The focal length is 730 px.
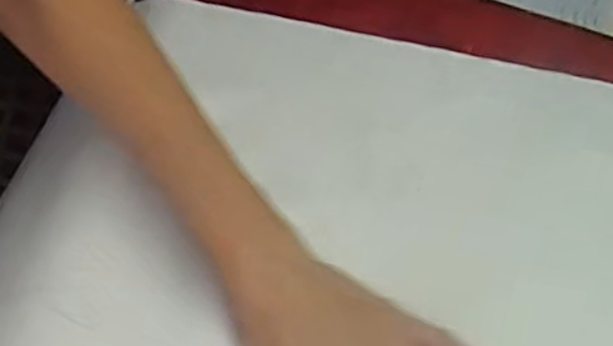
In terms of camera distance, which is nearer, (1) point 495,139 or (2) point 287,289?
(2) point 287,289

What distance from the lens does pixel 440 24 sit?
51.3 cm

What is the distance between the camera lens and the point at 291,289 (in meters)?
0.380

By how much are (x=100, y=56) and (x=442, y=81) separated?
9.15 inches

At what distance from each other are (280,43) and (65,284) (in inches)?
8.17

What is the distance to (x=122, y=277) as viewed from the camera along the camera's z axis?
1.248 feet

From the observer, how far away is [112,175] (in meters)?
0.378

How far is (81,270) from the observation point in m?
0.379

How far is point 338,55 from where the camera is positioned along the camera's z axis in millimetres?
485

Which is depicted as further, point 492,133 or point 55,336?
point 492,133

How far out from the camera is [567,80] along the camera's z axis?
52.3 cm

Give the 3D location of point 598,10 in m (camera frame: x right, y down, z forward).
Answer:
(0.223, -0.127, 0.607)

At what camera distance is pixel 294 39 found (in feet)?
1.581

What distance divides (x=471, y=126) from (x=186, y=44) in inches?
7.37

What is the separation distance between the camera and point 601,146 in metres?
0.503

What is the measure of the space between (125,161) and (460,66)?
0.240 meters

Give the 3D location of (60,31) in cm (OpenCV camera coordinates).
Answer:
(-12.2, -7.0, 34.9)

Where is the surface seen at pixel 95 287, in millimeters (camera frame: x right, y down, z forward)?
(-112, 61, 379)

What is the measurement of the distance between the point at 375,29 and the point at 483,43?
0.074 meters

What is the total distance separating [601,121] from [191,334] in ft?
1.002
